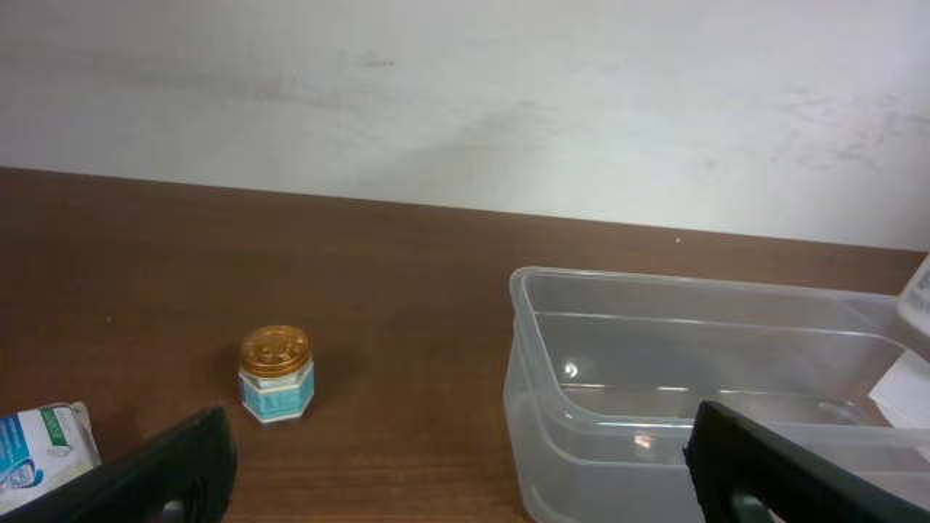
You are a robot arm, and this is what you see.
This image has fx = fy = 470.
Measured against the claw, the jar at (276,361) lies left.
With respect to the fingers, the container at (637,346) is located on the right.
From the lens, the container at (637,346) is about 35.0 cm away.
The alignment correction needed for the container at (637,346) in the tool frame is 12.7 cm right and 13.8 cm down.
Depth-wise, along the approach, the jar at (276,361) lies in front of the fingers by 15.1 cm.
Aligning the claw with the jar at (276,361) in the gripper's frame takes 11.1 cm left and 10.1 cm down.
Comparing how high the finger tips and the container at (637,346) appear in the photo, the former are lower.
